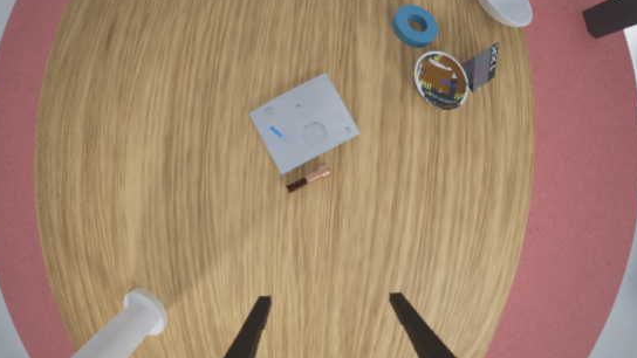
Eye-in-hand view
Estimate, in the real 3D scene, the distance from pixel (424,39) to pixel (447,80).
2.8 inches

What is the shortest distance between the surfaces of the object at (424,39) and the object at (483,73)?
2.2 inches

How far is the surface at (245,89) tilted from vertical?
90°

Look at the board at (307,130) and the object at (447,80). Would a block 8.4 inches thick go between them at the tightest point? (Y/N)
N

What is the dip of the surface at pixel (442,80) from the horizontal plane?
0°

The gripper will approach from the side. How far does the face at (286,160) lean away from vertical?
90°

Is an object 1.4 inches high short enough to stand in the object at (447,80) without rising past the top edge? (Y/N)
N

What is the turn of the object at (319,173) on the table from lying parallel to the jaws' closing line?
27°

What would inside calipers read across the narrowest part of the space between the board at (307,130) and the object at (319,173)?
0.4 inches

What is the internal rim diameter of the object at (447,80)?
3.2 inches

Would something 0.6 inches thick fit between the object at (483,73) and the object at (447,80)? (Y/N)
N

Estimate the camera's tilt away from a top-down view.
4°

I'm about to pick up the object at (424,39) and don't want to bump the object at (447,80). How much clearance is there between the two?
0.7 inches

